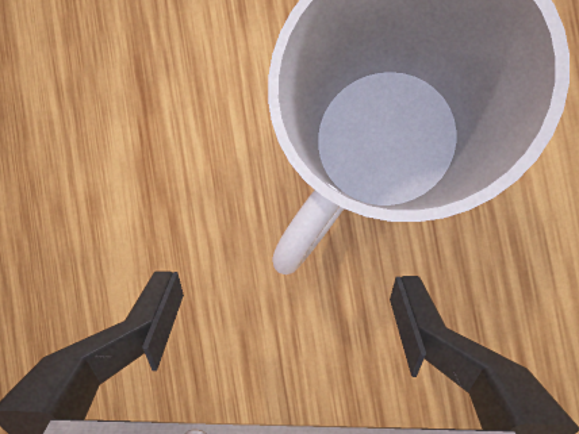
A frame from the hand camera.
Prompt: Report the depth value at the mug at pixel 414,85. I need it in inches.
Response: About 6.6 in.

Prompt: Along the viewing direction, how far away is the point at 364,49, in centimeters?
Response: About 14.0 cm.

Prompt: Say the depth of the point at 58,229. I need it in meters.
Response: About 0.223 m.

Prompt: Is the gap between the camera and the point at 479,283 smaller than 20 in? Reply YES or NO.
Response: YES.

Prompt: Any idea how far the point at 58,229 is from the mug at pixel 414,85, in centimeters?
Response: About 23.6 cm.

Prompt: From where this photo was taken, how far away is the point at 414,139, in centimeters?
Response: About 16.8 cm.

